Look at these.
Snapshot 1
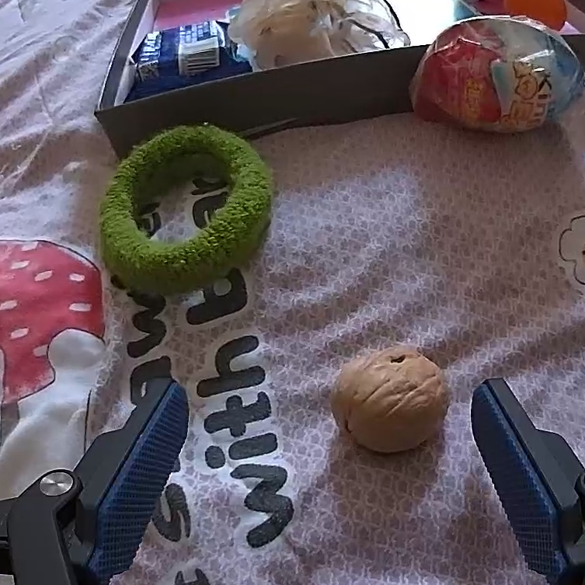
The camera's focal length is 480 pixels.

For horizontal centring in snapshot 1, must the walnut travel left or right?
left
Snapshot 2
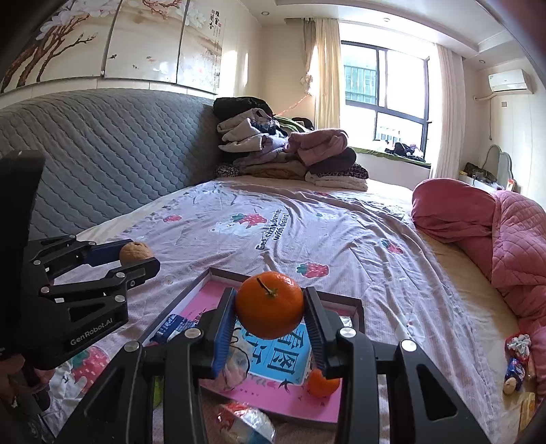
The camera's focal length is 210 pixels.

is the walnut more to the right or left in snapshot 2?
left
